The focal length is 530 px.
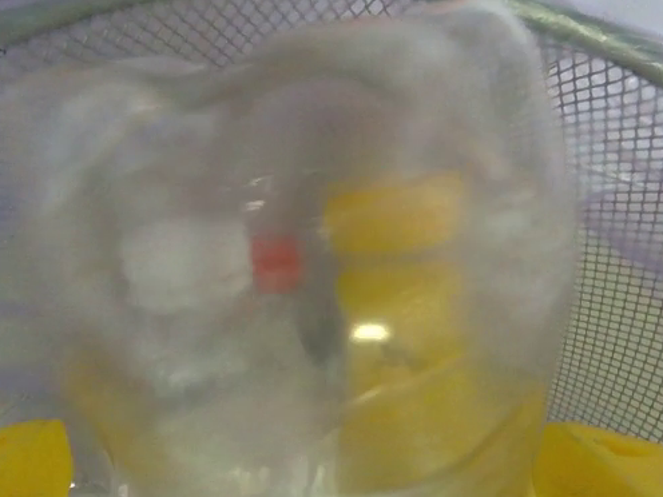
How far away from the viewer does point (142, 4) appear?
11.0 cm

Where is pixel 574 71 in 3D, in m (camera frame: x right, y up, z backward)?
(0.061, 0.044, -0.135)

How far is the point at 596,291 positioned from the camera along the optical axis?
0.583ft

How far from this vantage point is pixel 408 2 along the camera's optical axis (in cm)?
12.5

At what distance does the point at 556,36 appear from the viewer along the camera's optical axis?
12.9 cm

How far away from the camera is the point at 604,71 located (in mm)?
133

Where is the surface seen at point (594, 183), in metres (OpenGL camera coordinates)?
(0.075, 0.019, -0.155)

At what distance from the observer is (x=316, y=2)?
12.3 cm

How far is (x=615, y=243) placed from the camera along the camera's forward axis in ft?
0.53

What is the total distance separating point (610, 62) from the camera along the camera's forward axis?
0.431ft

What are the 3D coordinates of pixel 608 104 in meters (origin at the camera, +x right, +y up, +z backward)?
(0.071, 0.037, -0.138)

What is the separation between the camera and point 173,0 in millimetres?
113
